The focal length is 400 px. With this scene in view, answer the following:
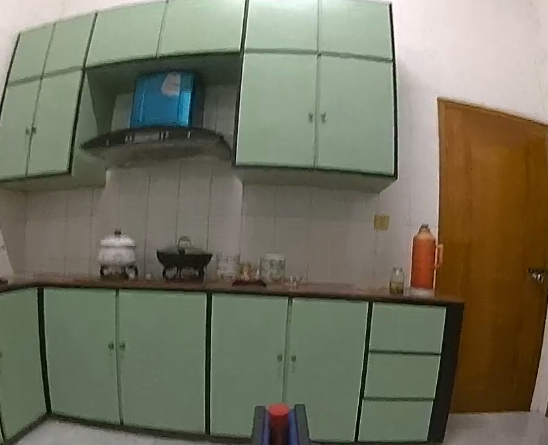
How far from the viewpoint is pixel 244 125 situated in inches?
76.40

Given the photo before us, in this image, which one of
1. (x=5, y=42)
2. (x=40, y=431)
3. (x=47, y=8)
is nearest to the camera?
(x=40, y=431)

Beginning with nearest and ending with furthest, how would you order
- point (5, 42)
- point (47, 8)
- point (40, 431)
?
point (40, 431) < point (5, 42) < point (47, 8)

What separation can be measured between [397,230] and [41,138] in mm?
2163

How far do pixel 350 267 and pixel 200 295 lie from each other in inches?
37.15

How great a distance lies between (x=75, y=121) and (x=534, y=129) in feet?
9.518

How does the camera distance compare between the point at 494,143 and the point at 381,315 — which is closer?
the point at 381,315

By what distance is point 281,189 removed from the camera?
2.360 metres

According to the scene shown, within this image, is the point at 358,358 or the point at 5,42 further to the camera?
the point at 5,42

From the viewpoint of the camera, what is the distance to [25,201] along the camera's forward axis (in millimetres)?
2418

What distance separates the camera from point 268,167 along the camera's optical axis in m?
1.932

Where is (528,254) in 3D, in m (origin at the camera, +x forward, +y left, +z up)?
(2.263, -1.686, -0.128)

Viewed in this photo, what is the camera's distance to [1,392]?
1.397 meters

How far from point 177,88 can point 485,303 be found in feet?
7.390

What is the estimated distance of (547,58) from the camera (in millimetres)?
2366

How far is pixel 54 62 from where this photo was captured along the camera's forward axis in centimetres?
204.9

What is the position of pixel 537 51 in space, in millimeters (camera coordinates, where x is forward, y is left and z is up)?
(2378, -1951, 1449)

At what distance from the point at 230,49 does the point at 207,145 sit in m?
0.546

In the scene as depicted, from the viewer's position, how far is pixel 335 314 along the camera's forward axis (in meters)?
1.744

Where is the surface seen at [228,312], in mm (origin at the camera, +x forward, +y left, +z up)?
(1772, 208, -404)

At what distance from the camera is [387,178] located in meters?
1.938

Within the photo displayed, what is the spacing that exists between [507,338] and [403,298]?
112.6cm

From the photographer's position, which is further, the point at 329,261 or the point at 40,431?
the point at 329,261
